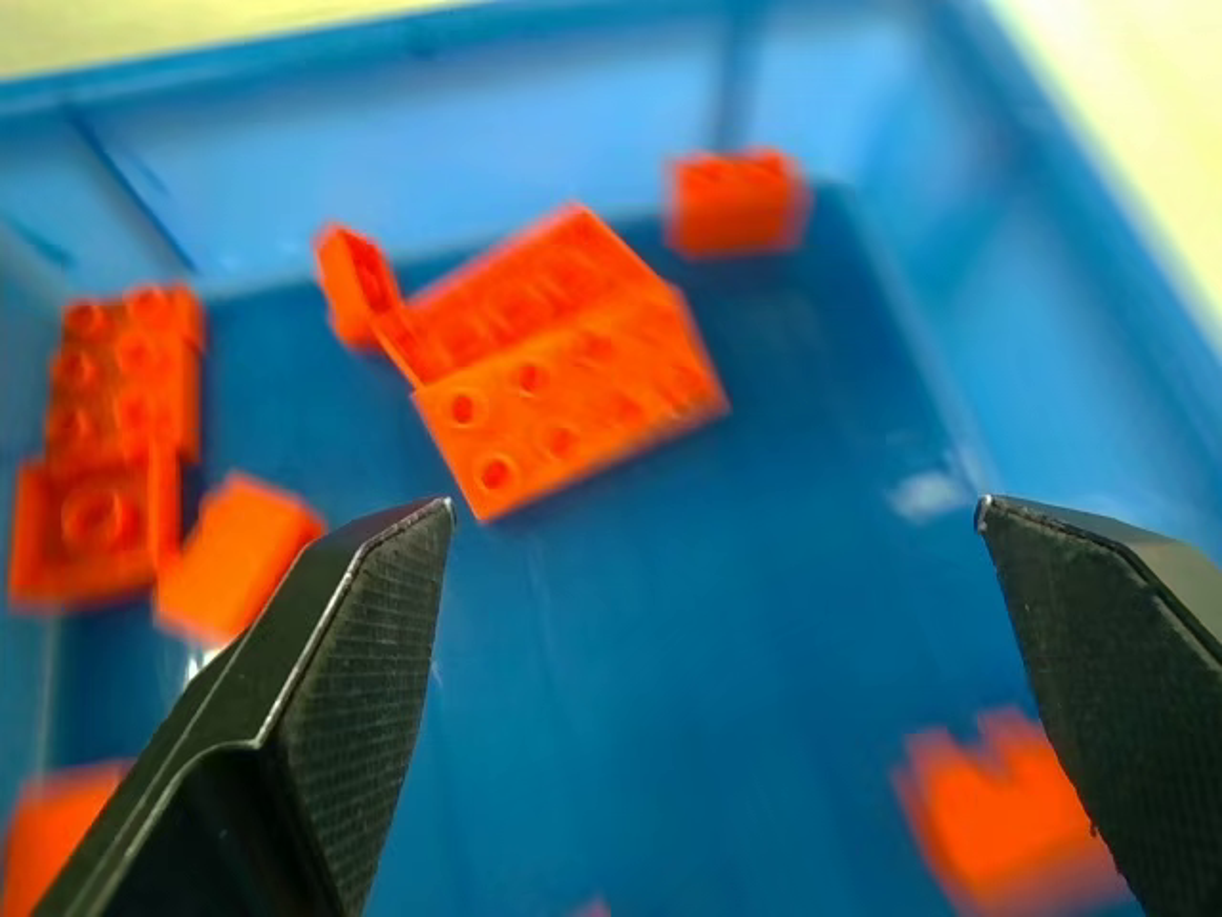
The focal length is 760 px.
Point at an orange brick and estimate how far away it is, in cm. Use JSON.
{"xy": [562, 405], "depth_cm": 15.6}
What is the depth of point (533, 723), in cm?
14.2
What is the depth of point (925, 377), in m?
0.17
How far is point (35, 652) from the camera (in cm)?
14.3
